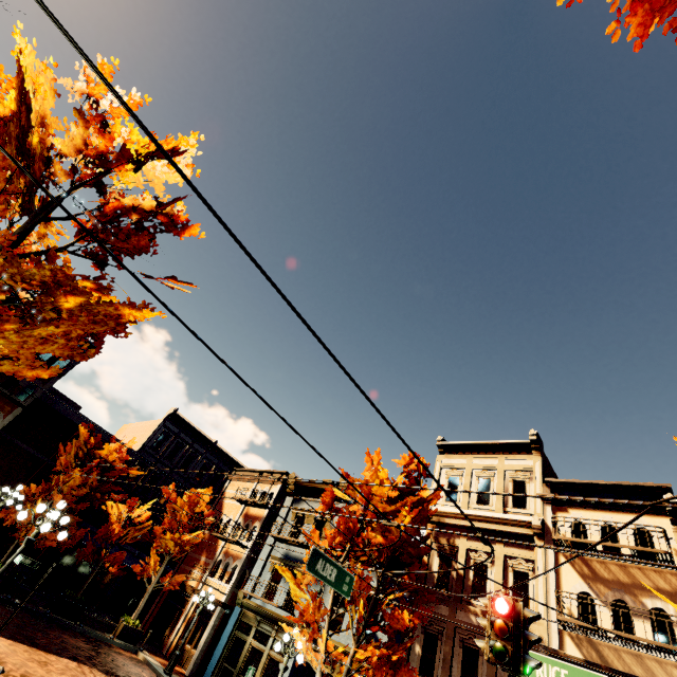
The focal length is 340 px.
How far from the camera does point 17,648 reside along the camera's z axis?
11.3 metres

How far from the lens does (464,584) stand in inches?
575

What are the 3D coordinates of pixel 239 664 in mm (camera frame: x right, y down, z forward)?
(-4985, 16449, 17062)

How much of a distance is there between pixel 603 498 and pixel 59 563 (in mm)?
32575

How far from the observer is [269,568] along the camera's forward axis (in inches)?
805

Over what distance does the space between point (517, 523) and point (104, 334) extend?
16660 millimetres

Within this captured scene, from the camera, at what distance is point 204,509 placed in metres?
22.4

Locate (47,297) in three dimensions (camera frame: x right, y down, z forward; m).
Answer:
(-5.05, -0.71, 5.87)

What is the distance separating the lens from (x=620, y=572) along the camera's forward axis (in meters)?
12.0

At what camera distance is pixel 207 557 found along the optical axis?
965 inches

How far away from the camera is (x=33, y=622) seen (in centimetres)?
1462

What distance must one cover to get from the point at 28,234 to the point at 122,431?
129 feet

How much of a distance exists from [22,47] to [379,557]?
720 inches

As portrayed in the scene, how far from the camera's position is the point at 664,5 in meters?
2.54

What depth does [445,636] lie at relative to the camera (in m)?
13.3

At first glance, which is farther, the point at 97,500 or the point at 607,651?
the point at 97,500

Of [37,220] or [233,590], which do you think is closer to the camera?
[37,220]

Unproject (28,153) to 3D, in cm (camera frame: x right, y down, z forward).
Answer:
(-478, -284, 521)

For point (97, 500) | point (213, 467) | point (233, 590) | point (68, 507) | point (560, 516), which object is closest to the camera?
point (560, 516)

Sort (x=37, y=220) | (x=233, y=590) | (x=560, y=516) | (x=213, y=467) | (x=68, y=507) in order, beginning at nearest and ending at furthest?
(x=37, y=220) < (x=560, y=516) < (x=68, y=507) < (x=233, y=590) < (x=213, y=467)

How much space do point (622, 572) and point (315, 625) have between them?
10962 mm

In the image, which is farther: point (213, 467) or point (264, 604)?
point (213, 467)

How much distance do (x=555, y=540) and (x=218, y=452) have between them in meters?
28.5
